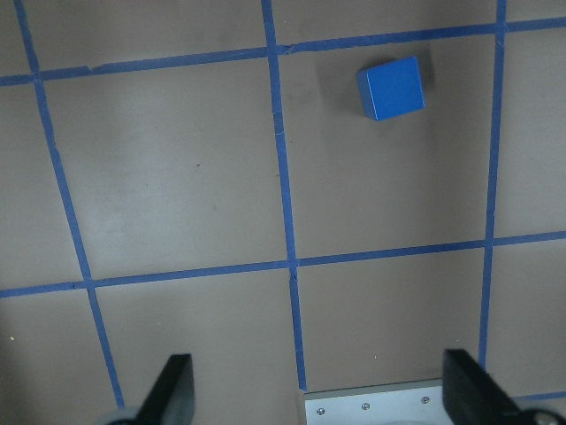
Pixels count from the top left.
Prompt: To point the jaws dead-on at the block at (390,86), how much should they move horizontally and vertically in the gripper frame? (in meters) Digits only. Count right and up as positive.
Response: 0.088, 0.151

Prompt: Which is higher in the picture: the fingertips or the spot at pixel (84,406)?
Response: the fingertips

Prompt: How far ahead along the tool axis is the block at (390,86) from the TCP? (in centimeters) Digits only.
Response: 24.9

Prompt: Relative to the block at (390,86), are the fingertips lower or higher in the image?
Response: lower

